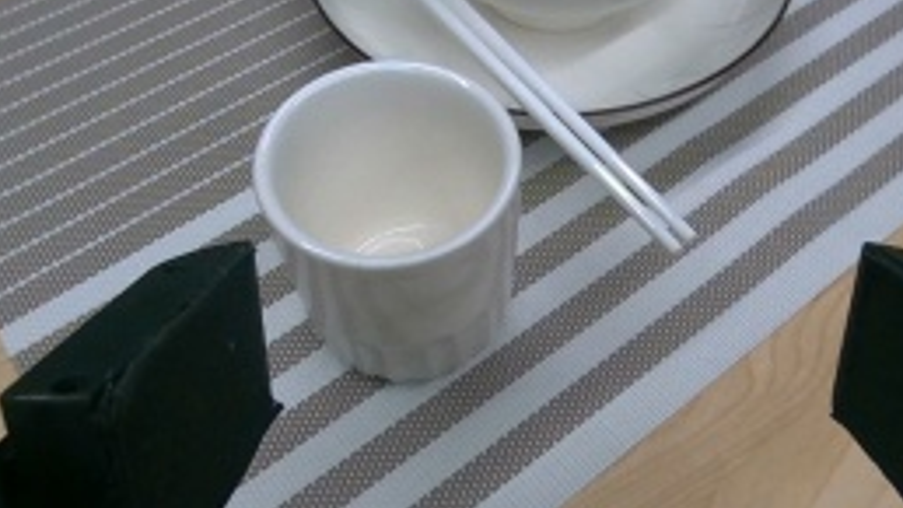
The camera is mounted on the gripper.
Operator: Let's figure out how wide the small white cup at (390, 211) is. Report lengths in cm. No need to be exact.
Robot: 6
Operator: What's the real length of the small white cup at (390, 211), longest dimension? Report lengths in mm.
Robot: 86
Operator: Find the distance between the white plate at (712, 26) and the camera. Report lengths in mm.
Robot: 288
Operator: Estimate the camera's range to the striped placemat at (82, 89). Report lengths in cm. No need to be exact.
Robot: 29
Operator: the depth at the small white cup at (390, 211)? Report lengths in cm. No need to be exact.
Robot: 24
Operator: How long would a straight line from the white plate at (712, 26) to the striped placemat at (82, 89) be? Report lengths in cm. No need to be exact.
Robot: 24
